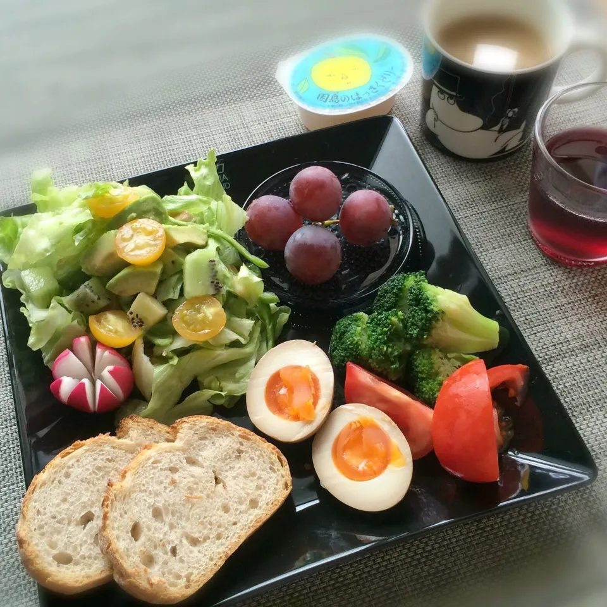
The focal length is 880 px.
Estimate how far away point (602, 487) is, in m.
0.460
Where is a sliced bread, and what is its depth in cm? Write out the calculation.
Location: (78, 508)
Edges: (37, 581), (131, 415)
Apparent size = √((131 - 37)² + (581 - 415)²) = 191 px
Real size ≈ 9.2 cm
Distance = focal length × real size / apparent size = 880 × 9.2 / 191 = 42.4 cm
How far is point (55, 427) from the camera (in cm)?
47.3
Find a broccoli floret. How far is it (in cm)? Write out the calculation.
Location: (437, 315)
Edges: (382, 286), (497, 345)
Apparent size = √((497 - 382)² + (345 - 286)²) = 129 px
Real size ≈ 7.0 cm
Distance = focal length × real size / apparent size = 880 × 7.0 / 129 = 47.8 cm
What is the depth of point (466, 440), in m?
0.428
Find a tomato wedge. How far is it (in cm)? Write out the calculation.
Location: (466, 425)
Edges: (463, 365), (470, 480)
Apparent size = √((470 - 463)² + (480 - 365)²) = 115 px
Real size ≈ 5.6 cm
Distance = focal length × real size / apparent size = 880 × 5.6 / 115 = 42.9 cm
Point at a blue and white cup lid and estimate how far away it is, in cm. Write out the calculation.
Location: (346, 74)
Edges: (281, 84), (411, 62)
Apparent size = √((411 - 281)² + (84 - 62)²) = 132 px
Real size ≈ 9.1 cm
Distance = focal length × real size / apparent size = 880 × 9.1 / 132 = 60.7 cm
